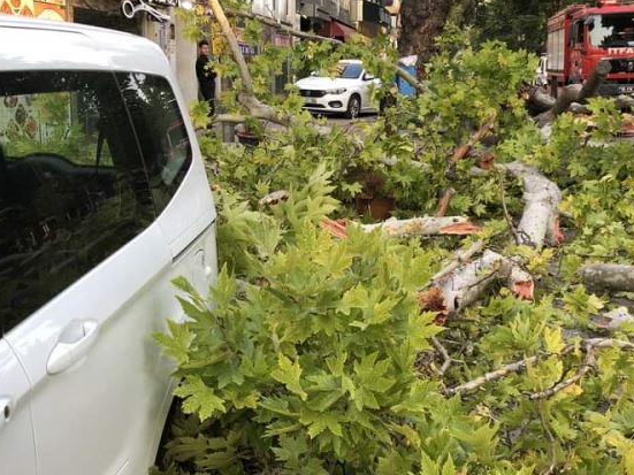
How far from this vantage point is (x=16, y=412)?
171 cm

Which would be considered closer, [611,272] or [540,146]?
[611,272]

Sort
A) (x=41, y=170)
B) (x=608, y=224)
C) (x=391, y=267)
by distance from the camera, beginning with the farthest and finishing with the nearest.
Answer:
(x=608, y=224) > (x=391, y=267) > (x=41, y=170)

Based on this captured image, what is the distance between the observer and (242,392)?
2.33 metres

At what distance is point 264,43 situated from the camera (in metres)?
7.08

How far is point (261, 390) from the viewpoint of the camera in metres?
2.42

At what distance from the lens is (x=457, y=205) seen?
6307 mm

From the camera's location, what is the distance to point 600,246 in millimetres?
5095

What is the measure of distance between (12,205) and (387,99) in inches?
228

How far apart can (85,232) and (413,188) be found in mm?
4666

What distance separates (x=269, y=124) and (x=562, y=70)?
740 inches

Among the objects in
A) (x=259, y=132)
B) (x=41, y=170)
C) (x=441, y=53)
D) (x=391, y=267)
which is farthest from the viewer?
(x=441, y=53)

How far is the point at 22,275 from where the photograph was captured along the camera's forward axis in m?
1.86

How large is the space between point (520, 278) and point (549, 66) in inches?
995

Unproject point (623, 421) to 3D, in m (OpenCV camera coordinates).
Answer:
(1.04, 0.62, 2.72)

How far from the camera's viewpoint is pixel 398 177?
6447mm

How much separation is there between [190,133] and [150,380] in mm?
1202

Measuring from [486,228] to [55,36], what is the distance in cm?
326

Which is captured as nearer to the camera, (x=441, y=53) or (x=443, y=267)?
(x=443, y=267)

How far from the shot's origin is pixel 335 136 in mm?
6579

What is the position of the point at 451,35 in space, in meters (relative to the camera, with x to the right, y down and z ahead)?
(1.42, -2.13, 8.42)

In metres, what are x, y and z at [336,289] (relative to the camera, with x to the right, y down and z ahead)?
(0.06, 0.15, 2.34)

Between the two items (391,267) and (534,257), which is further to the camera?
(534,257)
